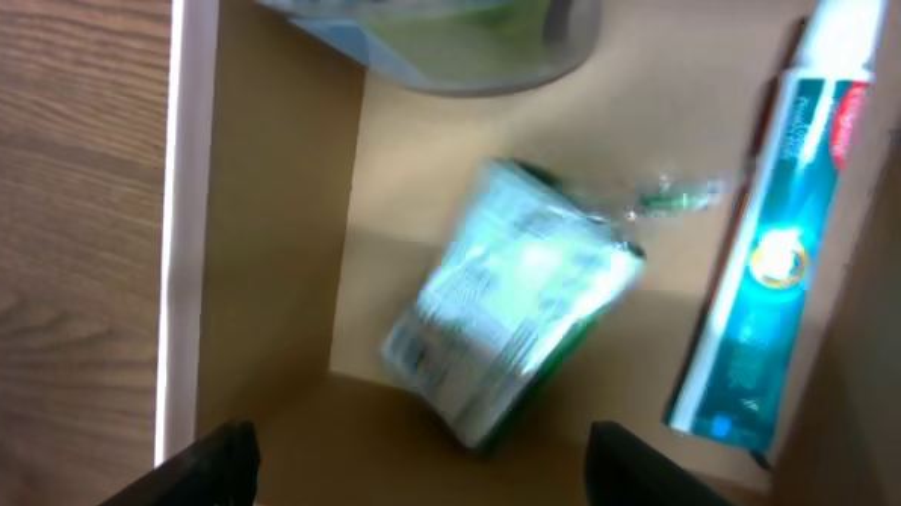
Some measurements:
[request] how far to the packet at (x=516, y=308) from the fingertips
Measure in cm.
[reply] 8.3
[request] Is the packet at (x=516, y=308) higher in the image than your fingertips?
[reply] yes
